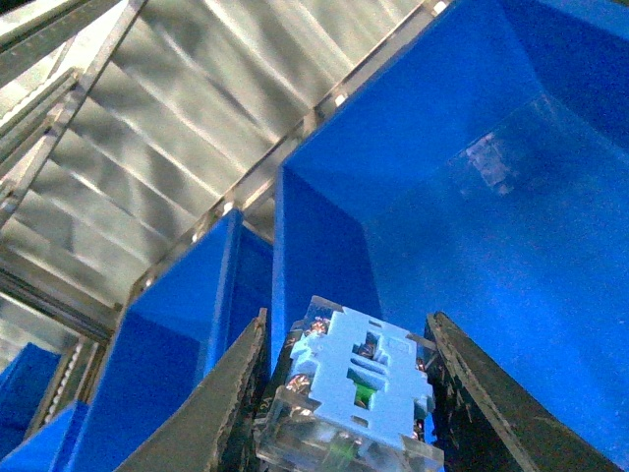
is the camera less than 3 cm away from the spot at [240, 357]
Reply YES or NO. NO
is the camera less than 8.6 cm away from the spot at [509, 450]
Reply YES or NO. YES
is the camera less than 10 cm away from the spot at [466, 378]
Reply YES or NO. YES
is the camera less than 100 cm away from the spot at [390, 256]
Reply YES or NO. YES
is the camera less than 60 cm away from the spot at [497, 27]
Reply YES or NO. YES
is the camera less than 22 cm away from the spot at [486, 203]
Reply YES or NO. NO
